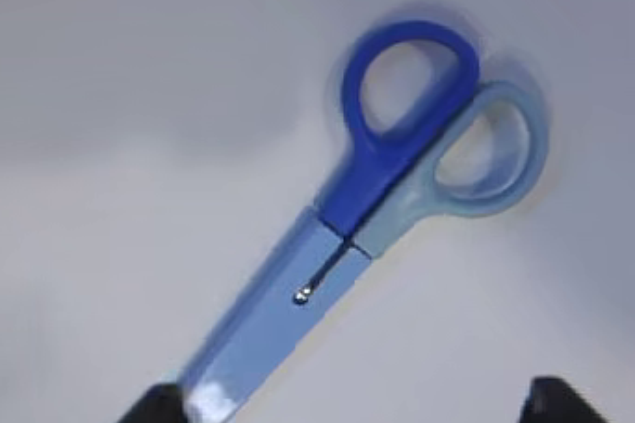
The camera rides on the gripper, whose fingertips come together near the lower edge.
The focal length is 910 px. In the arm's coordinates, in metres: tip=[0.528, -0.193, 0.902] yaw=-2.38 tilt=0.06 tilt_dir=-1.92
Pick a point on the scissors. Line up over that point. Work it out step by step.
Scissors: pixel (385, 190)
Going straight down, the gripper lands at: (317, 144)
Offset right in the image ~ 0.016 m
Offset up in the image ~ -0.010 m
Image right, in the arm's axes = (cos(yaw), sin(yaw)) = (cos(-2.38), sin(-2.38)) = (-0.724, -0.690)
Image up, in the arm's axes = (-sin(yaw), cos(yaw)) = (0.690, -0.724)
Move = offset right * image right + offset up * image up = 0.016 * (-0.724, -0.690) + (-0.010) * (0.690, -0.724) = (-0.018, -0.004) m
Goal = tip + move = (0.528, -0.193) + (-0.018, -0.004) = (0.510, -0.197) m
Length of the move = sqrt((-0.018)**2 + (-0.004)**2) = 0.018 m
Lined up already (within 0.02 m)? 0.018 < 0.02, so yes
